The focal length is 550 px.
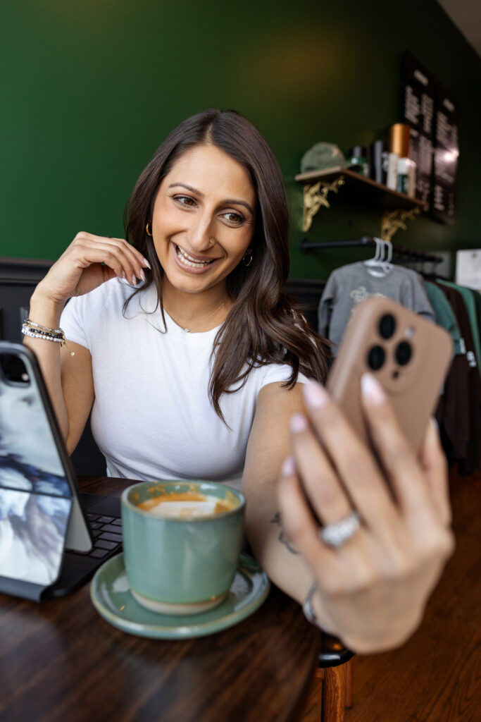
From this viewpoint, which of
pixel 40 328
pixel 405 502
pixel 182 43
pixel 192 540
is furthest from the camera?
pixel 182 43

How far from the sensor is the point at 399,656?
177 centimetres

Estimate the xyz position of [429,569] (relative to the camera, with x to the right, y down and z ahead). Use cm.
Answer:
(14, 15, 41)

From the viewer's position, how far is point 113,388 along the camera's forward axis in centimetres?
127

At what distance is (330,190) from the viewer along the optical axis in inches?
115

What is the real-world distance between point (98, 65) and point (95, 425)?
120 cm

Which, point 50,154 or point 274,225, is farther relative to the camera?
point 50,154

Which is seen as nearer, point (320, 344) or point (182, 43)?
point (320, 344)

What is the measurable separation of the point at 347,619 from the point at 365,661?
154cm

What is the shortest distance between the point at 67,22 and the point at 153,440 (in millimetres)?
1315

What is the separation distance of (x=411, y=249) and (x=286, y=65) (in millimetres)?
1812

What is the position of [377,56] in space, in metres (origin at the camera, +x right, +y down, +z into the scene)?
(0.84, -1.88, 3.38)

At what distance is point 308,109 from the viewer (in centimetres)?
282

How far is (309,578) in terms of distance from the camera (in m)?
0.57

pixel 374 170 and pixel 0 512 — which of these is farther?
pixel 374 170

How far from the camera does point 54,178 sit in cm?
170

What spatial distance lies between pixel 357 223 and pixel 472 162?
248cm

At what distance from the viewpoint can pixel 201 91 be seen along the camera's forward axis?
2.15 metres

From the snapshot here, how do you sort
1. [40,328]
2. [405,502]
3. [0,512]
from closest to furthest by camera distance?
[405,502] < [0,512] < [40,328]

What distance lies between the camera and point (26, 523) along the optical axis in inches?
24.7

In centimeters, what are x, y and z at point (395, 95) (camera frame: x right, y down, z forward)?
(103, -175, 362)

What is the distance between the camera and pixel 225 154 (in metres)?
1.21

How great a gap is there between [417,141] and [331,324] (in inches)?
79.6
